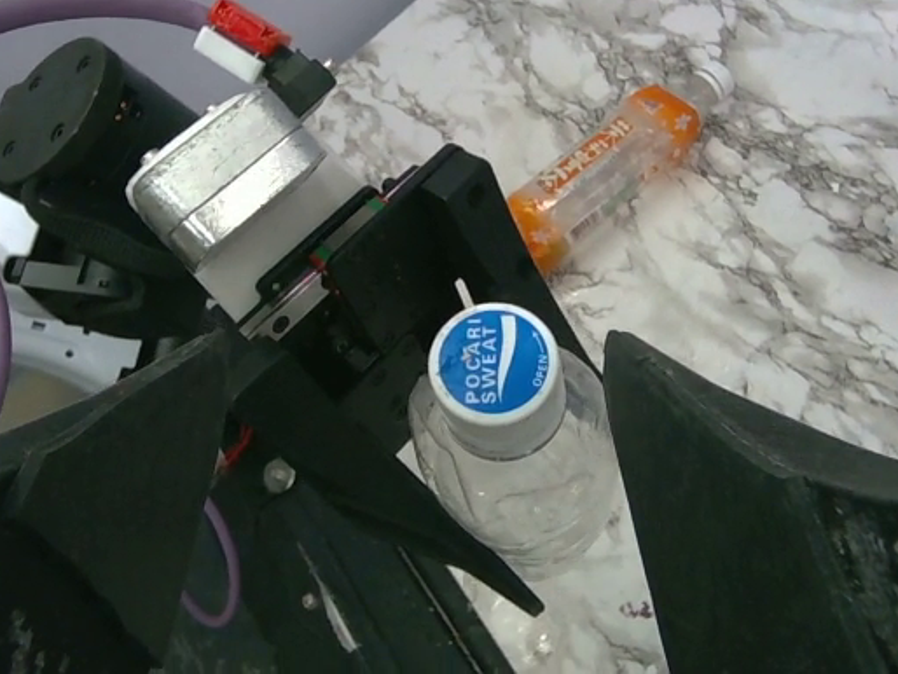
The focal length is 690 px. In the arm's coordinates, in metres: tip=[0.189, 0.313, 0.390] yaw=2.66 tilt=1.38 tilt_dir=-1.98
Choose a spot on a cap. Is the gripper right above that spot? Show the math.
Cap: at (495, 372)
Going straight down, the gripper lands at: (426, 360)
Gap right in the picture ≈ 0.015 m
Gap up in the picture ≈ -0.005 m
Picture right, in the arm's axes = (cos(yaw), sin(yaw)) = (cos(2.66), sin(2.66)) = (-0.886, 0.463)
Picture up, in the arm's axes = (-sin(yaw), cos(yaw)) = (-0.463, -0.886)
Move = gap right × picture right + gap up × picture up = 0.015 × (-0.886, 0.463) + (-0.005) × (-0.463, -0.886) = (-0.011, 0.011) m
Target = tip + move = (0.189, 0.313) + (-0.011, 0.011) = (0.178, 0.324) m
Length of the move = √((-0.011)² + 0.011²) = 0.016 m
Lined up (within 0.02 m)? 0.016 < 0.02, so yes
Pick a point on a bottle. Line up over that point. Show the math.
Bottle: at (596, 177)
Going straight down, the gripper lands at: (426, 360)
Gap right in the picture ≈ 0.016 m
Gap up in the picture ≈ 0.248 m
Picture right, in the arm's axes = (cos(yaw), sin(yaw)) = (cos(2.66), sin(2.66)) = (-0.886, 0.463)
Picture up, in the arm's axes = (-sin(yaw), cos(yaw)) = (-0.463, -0.886)
Move = gap right × picture right + gap up × picture up = 0.016 × (-0.886, 0.463) + 0.248 × (-0.463, -0.886) = (-0.129, -0.212) m
Target = tip + move = (0.189, 0.313) + (-0.129, -0.212) = (0.060, 0.101) m
Length of the move = √((-0.129)² + (-0.212)²) = 0.248 m
Already lined up (within 0.02 m)? 0.248 ≥ 0.02, so no
